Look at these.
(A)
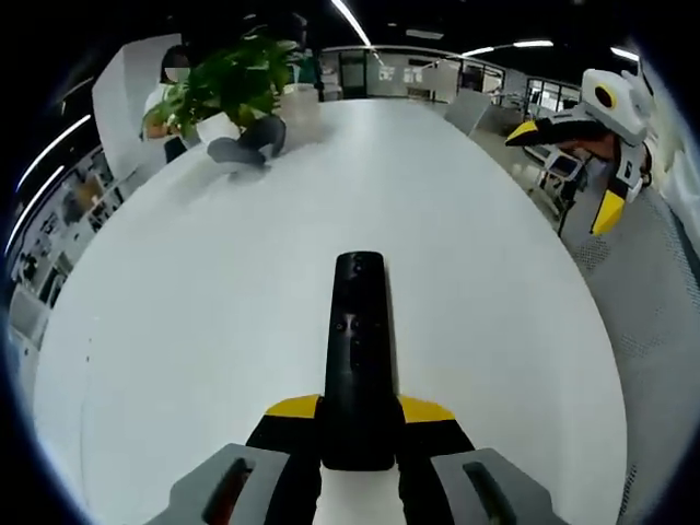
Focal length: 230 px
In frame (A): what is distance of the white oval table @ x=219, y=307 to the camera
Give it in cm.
17.1 centimeters
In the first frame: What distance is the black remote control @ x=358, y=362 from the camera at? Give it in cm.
11.4 centimeters
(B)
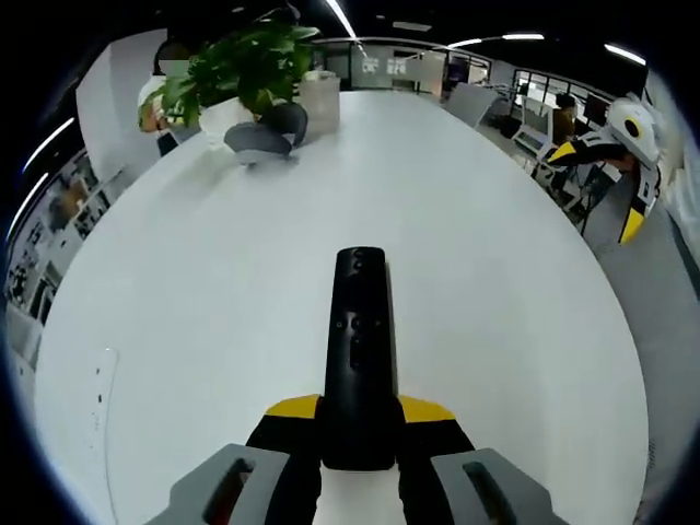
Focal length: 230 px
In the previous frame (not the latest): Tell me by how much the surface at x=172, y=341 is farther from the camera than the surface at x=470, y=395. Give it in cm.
2.5 centimeters
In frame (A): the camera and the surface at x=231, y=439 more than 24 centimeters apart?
nope
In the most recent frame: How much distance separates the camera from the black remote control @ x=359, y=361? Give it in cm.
11.3 centimeters
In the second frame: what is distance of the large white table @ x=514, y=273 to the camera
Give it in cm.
18.0 centimeters
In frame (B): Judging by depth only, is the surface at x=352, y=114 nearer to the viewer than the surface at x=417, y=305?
nope
